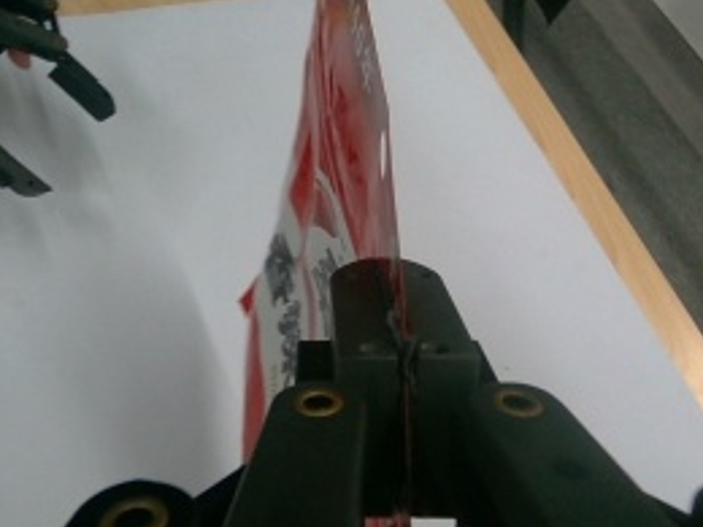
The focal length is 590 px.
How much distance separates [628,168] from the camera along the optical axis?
1459 mm

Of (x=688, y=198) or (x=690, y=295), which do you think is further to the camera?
(x=688, y=198)

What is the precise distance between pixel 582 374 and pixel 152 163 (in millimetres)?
331

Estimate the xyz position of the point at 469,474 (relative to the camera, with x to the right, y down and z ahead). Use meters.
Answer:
(0.014, 0.025, 0.069)

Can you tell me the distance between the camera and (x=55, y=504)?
0.297m

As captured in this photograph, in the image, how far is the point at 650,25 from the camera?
1680 mm

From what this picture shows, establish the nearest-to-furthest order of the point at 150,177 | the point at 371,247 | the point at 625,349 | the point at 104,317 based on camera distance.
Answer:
the point at 371,247 → the point at 104,317 → the point at 150,177 → the point at 625,349

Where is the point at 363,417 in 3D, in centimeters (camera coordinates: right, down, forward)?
(0.1, 1.8, 7.0)

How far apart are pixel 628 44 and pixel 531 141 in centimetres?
140.7

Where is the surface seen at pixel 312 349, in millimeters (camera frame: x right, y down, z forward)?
(-6, 14, 95)

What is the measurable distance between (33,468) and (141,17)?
33.1 cm

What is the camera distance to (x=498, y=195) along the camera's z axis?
46.3 cm

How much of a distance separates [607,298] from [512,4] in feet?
3.860

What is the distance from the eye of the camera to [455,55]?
1.702ft

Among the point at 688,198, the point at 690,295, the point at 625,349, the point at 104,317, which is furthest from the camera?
the point at 688,198

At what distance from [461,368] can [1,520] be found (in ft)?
1.004

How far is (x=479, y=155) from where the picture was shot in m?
0.476

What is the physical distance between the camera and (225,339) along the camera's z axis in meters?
0.358

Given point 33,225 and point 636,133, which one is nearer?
point 33,225

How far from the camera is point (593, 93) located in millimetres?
1541

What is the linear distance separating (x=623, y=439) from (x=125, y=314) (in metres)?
0.335

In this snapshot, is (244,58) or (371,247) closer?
(371,247)

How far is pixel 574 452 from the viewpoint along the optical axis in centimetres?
6.3
